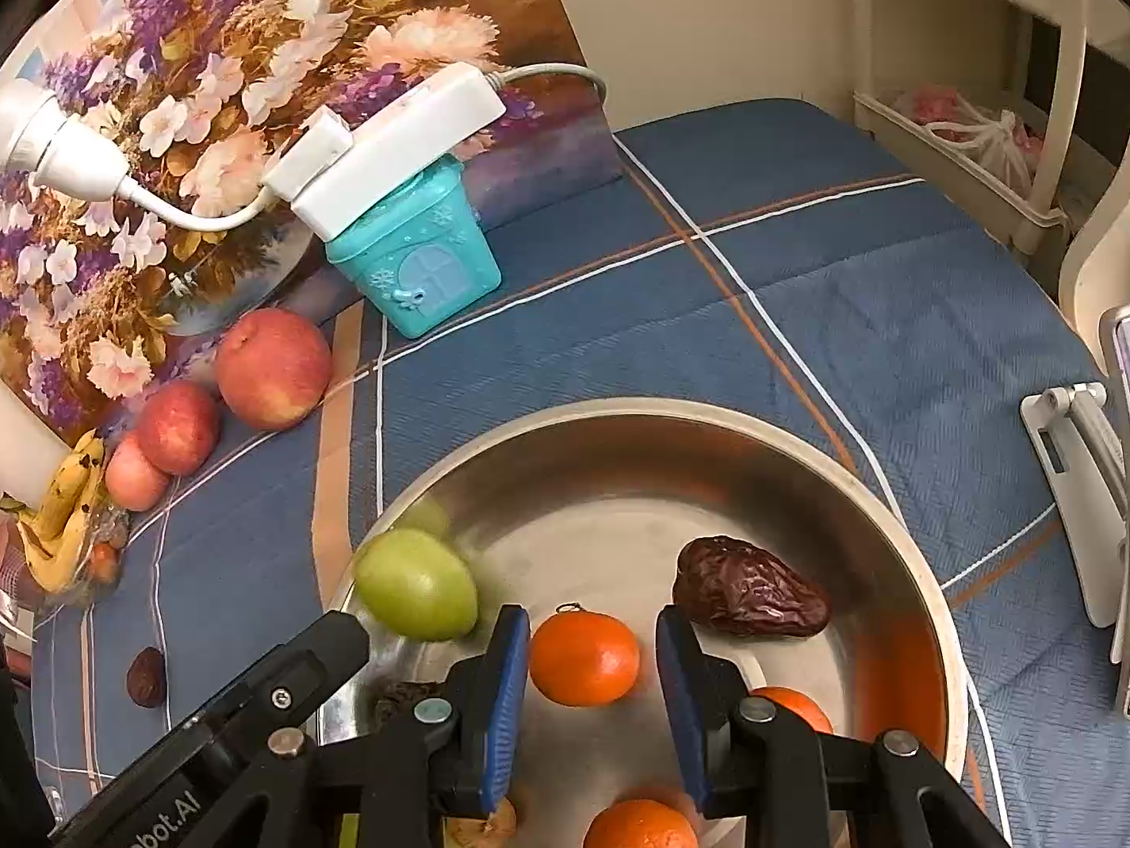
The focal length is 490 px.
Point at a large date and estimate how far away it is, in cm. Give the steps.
Location: (752, 588)
Opposite edges: (737, 637), (766, 550)
Size in the image = √((766 − 737)² + (637 − 550)²) = 92 px
Real size ≈ 2.8 cm
Depth = focal length × real size / size in the image = 490 × 2.8 / 92 = 14.9 cm
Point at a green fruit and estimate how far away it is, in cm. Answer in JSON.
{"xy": [415, 585], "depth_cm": 14.5}
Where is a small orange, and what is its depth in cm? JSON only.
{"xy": [586, 658], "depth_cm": 11.4}
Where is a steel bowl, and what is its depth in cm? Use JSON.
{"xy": [669, 410], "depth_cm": 16.3}
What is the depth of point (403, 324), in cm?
25.0
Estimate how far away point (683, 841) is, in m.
0.116
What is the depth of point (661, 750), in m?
0.149
